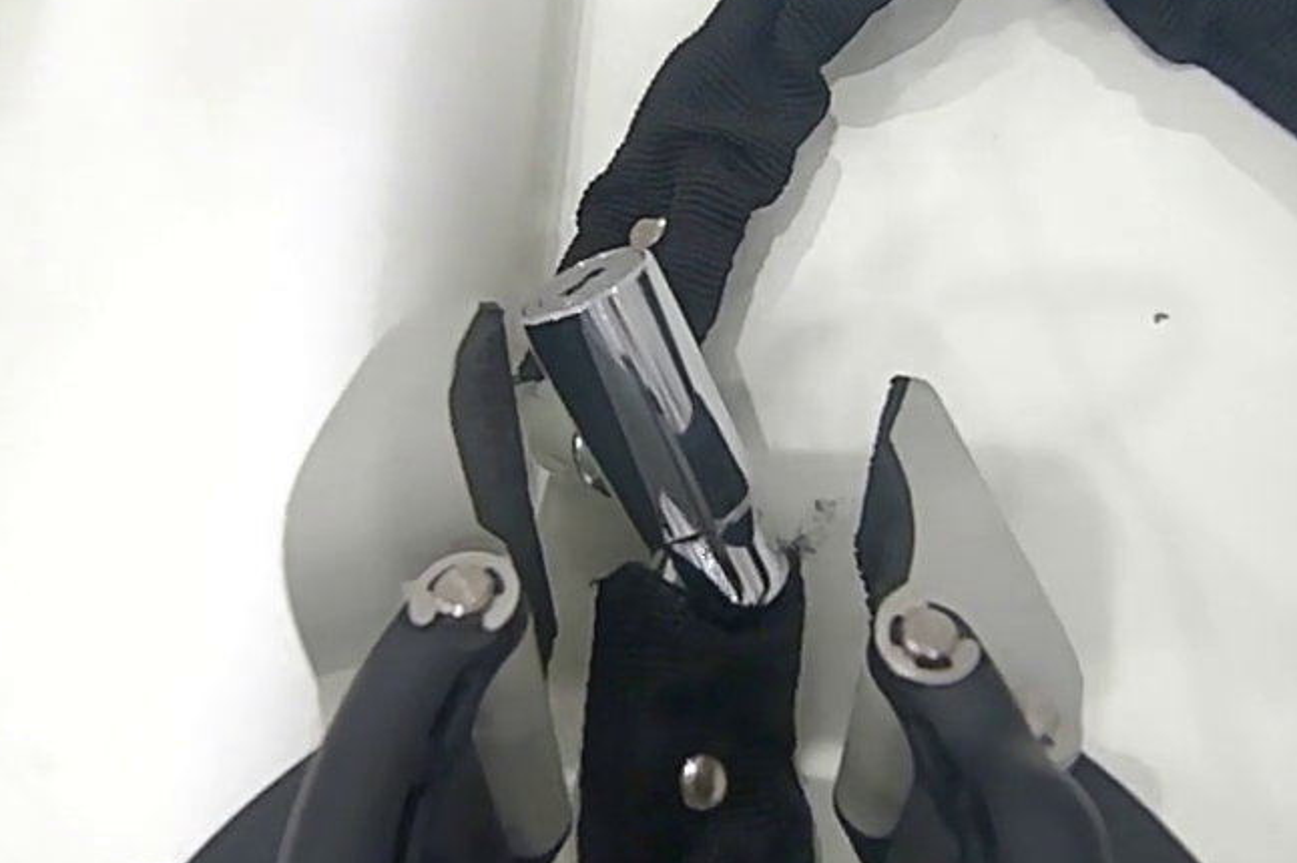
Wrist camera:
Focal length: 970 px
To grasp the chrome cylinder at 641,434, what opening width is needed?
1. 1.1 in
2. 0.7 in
2
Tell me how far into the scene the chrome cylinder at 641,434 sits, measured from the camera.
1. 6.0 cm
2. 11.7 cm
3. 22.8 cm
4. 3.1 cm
2
